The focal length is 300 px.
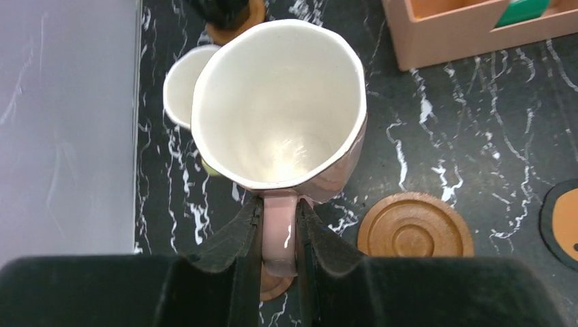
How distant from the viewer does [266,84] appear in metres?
0.16

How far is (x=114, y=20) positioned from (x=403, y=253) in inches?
21.31

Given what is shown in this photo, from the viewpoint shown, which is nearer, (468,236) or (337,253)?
(337,253)

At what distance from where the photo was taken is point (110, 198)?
1.338 ft

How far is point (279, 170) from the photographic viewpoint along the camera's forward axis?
187 mm

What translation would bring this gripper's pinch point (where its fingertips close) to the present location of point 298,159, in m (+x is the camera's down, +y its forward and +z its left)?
(-0.022, 0.040, -0.012)

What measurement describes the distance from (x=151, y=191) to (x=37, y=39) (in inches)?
8.81

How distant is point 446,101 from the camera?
327 mm

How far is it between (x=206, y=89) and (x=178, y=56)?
34.4cm

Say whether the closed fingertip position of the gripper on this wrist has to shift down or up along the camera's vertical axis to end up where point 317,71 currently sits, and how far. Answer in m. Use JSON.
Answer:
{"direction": "up", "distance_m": 0.067}

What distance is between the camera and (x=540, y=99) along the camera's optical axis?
0.30 meters

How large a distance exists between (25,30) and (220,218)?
0.31 meters

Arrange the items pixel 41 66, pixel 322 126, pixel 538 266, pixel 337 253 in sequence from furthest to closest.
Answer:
pixel 41 66 → pixel 538 266 → pixel 322 126 → pixel 337 253

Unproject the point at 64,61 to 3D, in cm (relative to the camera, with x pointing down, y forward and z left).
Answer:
(-13.5, 37.3, 28.2)

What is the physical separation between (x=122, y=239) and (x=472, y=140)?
1.463 feet

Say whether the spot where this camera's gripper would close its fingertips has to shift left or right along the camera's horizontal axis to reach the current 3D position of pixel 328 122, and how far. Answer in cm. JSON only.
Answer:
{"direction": "right", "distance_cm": 2.9}

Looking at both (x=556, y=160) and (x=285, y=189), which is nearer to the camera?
(x=285, y=189)

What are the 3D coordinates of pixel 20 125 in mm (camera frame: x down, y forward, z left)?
(-44, 313, 283)

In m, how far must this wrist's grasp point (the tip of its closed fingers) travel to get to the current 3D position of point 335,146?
0.05

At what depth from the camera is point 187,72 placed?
0.28 metres

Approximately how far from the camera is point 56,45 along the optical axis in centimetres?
36.7

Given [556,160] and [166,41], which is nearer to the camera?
[556,160]

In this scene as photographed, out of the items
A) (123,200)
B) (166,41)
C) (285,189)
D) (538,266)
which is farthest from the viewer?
(166,41)

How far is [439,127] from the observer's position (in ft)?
1.06

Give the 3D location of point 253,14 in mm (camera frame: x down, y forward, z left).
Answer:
(-211, 407, 42)

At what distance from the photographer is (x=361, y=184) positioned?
332 millimetres

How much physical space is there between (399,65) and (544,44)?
149mm
